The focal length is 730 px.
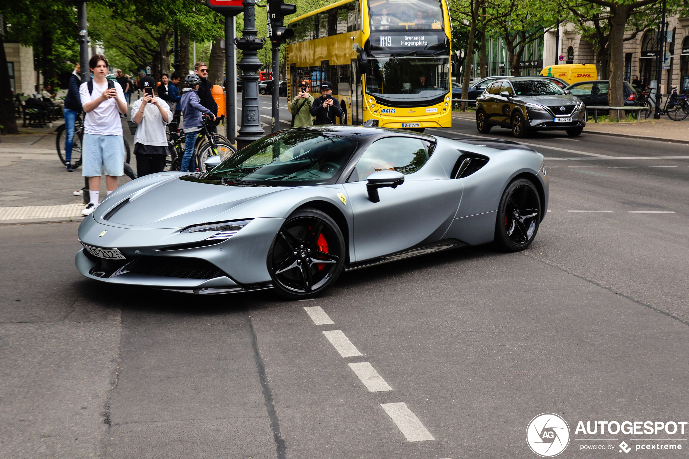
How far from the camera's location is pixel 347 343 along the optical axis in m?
4.45

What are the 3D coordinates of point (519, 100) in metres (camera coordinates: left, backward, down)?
(-5.02, -21.11, -3.69)

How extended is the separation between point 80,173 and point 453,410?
1015cm

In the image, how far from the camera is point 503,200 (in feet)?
22.2

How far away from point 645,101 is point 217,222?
31000 mm

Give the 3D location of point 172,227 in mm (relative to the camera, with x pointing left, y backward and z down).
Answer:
(1142, -4891, -14)

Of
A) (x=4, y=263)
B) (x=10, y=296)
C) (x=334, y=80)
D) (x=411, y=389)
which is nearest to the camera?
(x=411, y=389)

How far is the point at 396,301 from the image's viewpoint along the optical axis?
5391 mm

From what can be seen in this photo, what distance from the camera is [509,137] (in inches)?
856

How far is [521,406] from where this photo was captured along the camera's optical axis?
11.6 feet

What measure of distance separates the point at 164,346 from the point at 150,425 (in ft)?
3.60

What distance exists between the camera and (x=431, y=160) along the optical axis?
638 cm

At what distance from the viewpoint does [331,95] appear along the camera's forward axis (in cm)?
1338

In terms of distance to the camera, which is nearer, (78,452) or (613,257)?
(78,452)

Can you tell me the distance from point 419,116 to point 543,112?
3556mm

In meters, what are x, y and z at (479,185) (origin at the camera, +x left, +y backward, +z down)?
(-1.20, -6.54, -0.39)

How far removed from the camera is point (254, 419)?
11.1ft

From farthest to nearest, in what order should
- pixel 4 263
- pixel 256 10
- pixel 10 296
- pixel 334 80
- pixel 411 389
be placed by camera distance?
pixel 256 10
pixel 334 80
pixel 4 263
pixel 10 296
pixel 411 389

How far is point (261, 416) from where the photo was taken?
3.40 meters

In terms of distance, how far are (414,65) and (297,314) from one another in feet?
51.9

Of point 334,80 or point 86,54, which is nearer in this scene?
point 86,54

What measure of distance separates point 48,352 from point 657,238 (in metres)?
6.14

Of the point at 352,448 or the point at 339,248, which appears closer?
the point at 352,448
